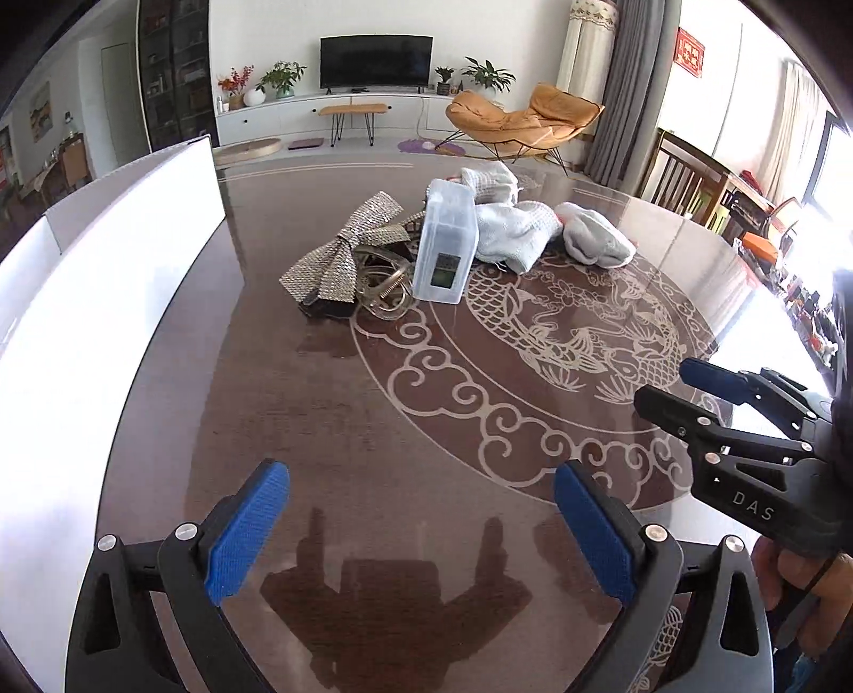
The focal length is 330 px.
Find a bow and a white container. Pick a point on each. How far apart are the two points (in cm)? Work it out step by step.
Bow: at (327, 270), depth ≈ 17.7 cm
White container: at (448, 236), depth ≈ 17.7 cm
Difference in the image plane ≈ 7.2 cm
Depth difference = 17.7 − 17.7 = 0.0 cm
Straight-line distance = √(difference in the image plane² + depth difference²) = √(7.2² + 0.0²) = 7.2 cm
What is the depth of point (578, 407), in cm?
17.9
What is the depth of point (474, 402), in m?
0.18
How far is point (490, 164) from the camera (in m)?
0.30
